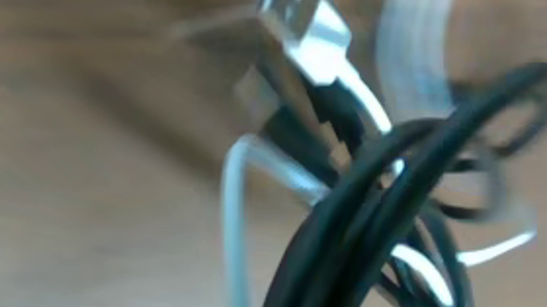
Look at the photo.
Looking through the camera, the spot at pixel 489,42 is about 0.31 m away.
As the crow flies, the spot at pixel 268,20 to the spot at pixel 436,26 is 0.09 m.
The camera is separated from the spot at pixel 157,218 by 0.27 m.
In the real scene, the spot at pixel 247,12 and the spot at pixel 417,73 are separated by 0.09 m, point to point.
The spot at pixel 436,26 is at a depth of 0.31 m.
The z-distance from the camera to the spot at pixel 417,73 is 0.30 m.
